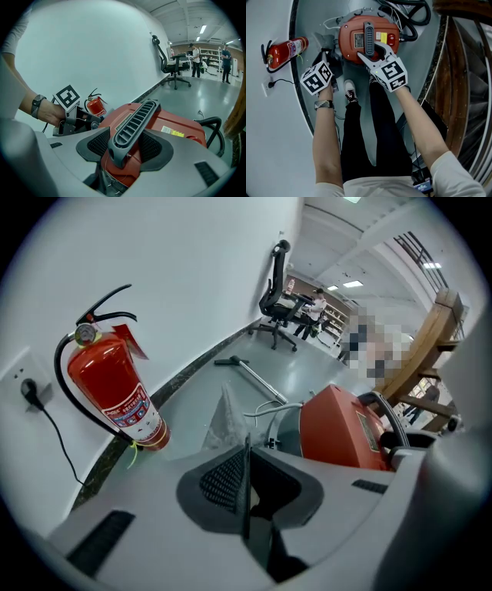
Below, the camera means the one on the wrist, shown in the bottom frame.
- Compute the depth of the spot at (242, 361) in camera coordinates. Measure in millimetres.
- Approximately 846 millimetres.
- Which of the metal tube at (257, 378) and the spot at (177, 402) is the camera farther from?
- The metal tube at (257, 378) is further away.
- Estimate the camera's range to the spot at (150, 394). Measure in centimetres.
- Around 38 centimetres.
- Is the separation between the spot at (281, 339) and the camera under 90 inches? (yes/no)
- yes
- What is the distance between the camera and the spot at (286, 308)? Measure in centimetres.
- Close to 101 centimetres.
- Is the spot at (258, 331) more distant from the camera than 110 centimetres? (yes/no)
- yes
